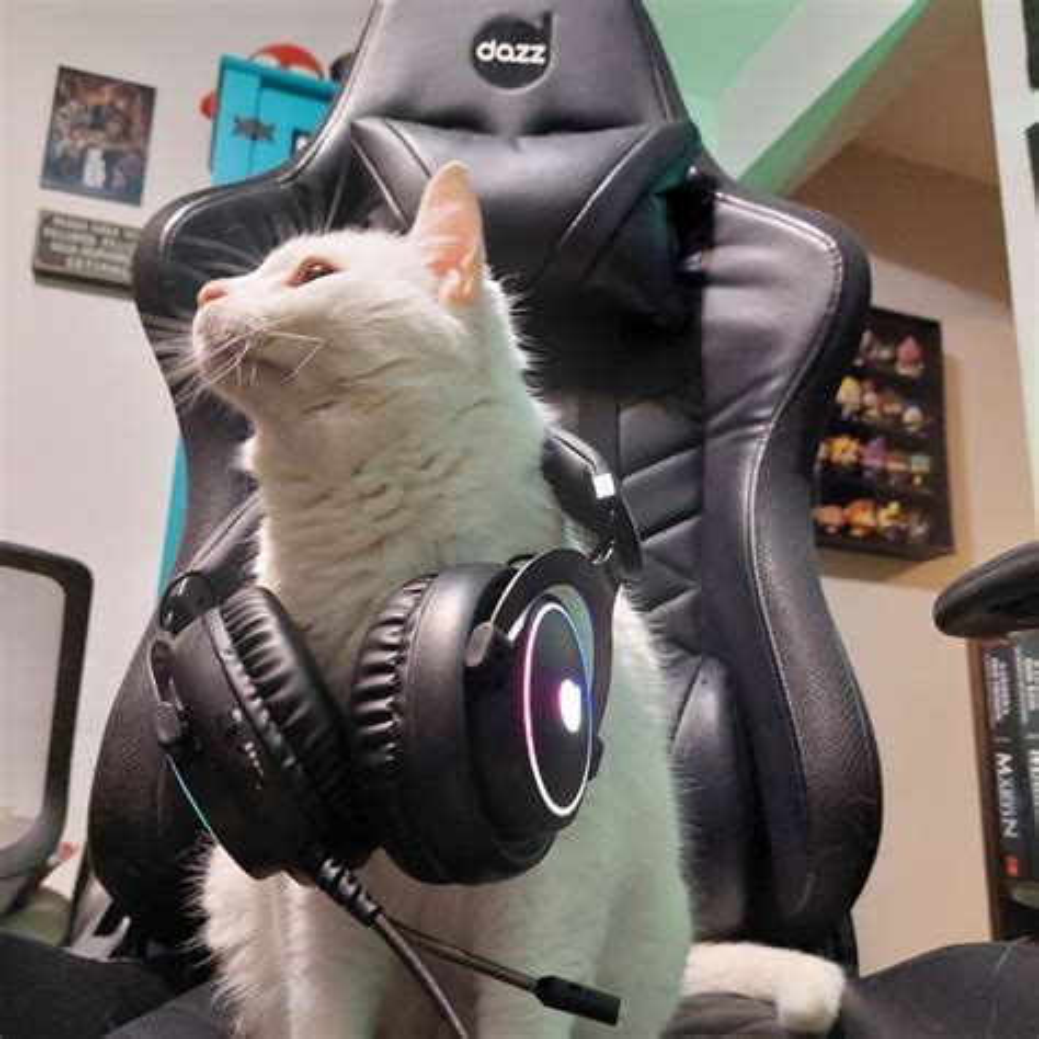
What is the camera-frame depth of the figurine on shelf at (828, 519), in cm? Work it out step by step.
Edges: (813, 518), (845, 519)
Physical size parallel to the image plane ~ 7.2 cm
Size in pixels = sqrt((845 - 813)**2 + (519 - 518)**2) = 32 px
Focal length ~ 960 px
Distance = focal length * physical size / size in pixels = 960 * 7.2 / 32 = 216.0 cm
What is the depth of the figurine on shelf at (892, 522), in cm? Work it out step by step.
Edges: (894, 500), (894, 540)
Physical size parallel to the image plane ~ 9.1 cm
Size in pixels = 540 - 500 = 40 px
Distance = focal length * physical size / size in pixels = 960 * 9.1 / 40 = 218.4 cm
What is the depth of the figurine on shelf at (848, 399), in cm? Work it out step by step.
Edges: (856, 378), (843, 418)
Physical size parallel to the image plane ~ 9.6 cm
Size in pixels = sqrt((856 - 843)**2 + (418 - 378)**2) = 42 px
Distance = focal length * physical size / size in pixels = 960 * 9.6 / 42 = 219.4 cm
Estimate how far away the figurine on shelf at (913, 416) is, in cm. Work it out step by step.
Edges: (913, 403), (913, 433)
Physical size parallel to the image plane ~ 7.0 cm
Size in pixels = 433 - 403 = 30 px
Distance = focal length * physical size / size in pixels = 960 * 7.0 / 30 = 224.0 cm
